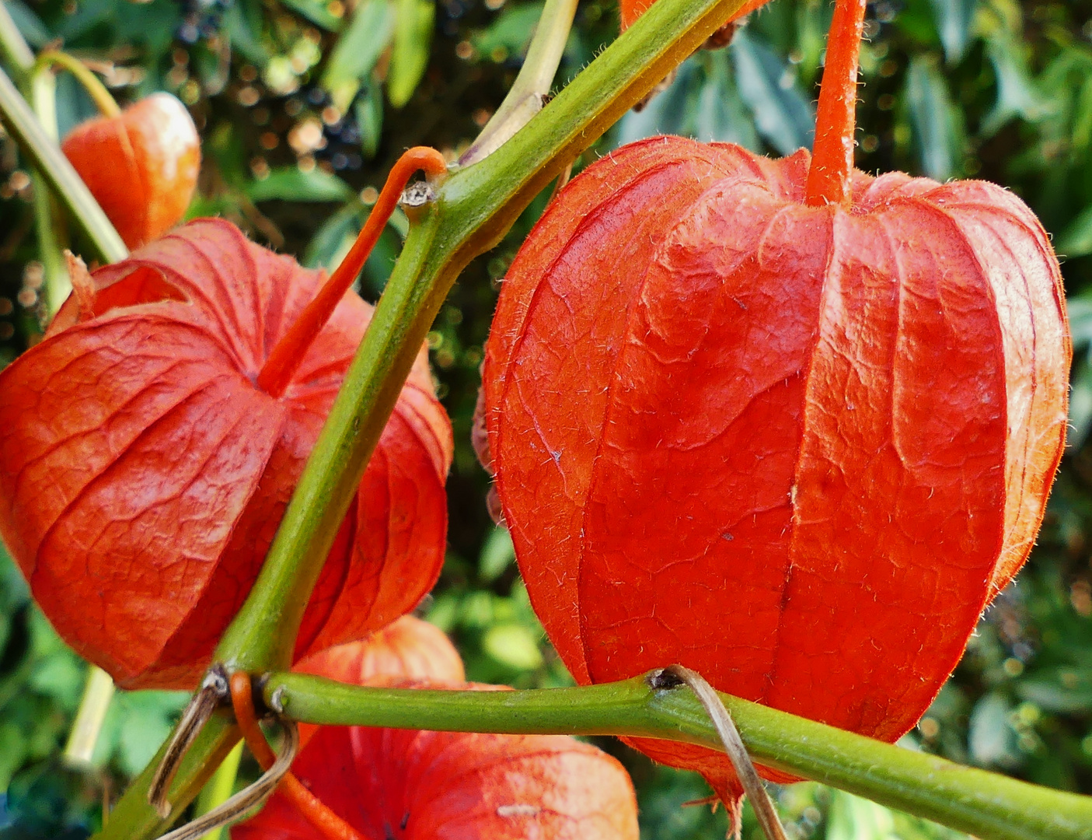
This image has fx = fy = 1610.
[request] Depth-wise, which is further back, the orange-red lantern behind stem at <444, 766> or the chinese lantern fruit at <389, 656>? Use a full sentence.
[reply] Given the orange-red lantern behind stem at <444, 766> and the chinese lantern fruit at <389, 656>, the farther one from the lens is the chinese lantern fruit.
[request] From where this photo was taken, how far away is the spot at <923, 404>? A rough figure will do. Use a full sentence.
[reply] The z-distance from the camera to the spot at <923, 404> is 160 mm.
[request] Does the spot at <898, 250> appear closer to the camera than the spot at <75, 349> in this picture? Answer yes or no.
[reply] Yes.
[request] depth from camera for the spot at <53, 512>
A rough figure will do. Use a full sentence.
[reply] In camera coordinates, the spot at <53, 512> has a depth of 187 mm.
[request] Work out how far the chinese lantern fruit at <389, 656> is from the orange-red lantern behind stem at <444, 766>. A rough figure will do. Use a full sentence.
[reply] The real-world distance between the chinese lantern fruit at <389, 656> and the orange-red lantern behind stem at <444, 766> is approximately 40 mm.
